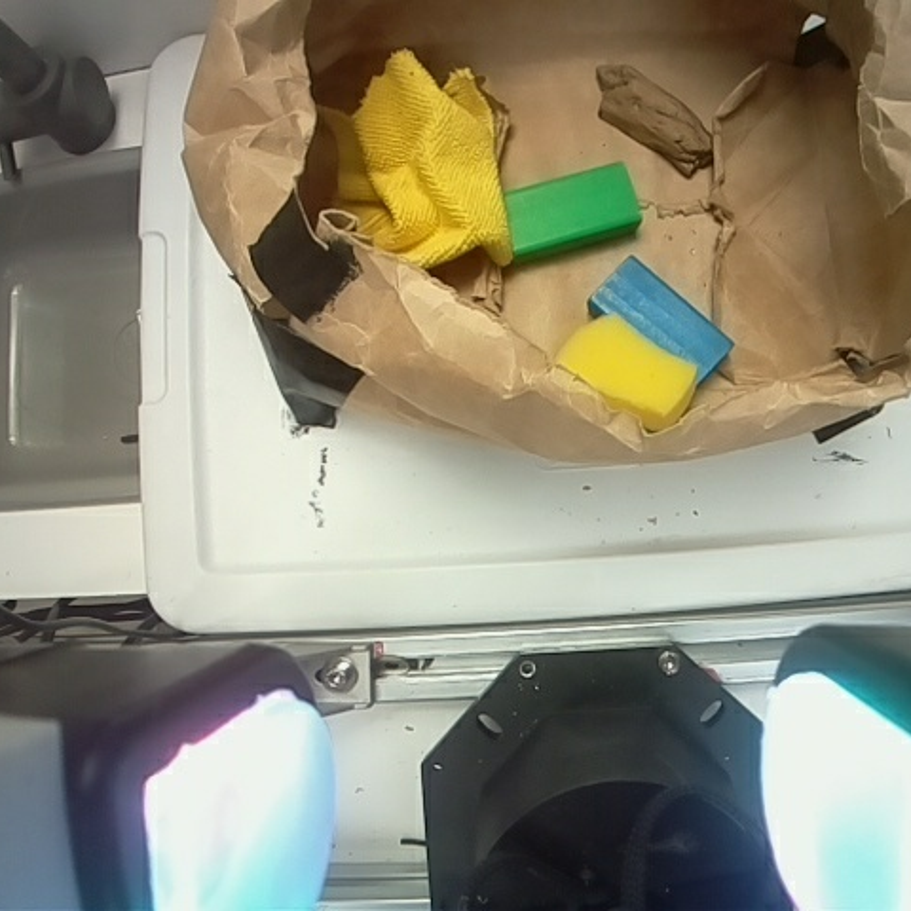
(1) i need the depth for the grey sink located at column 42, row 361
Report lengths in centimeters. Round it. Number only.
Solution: 38
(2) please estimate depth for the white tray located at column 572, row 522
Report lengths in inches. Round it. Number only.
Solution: 11
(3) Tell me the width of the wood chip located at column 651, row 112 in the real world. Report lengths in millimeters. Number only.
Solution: 25
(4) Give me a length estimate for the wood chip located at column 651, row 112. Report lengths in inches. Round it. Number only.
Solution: 3
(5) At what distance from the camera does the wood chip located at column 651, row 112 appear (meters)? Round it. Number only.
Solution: 0.28
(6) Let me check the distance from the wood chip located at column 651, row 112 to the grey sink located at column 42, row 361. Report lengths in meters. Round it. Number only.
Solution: 0.39
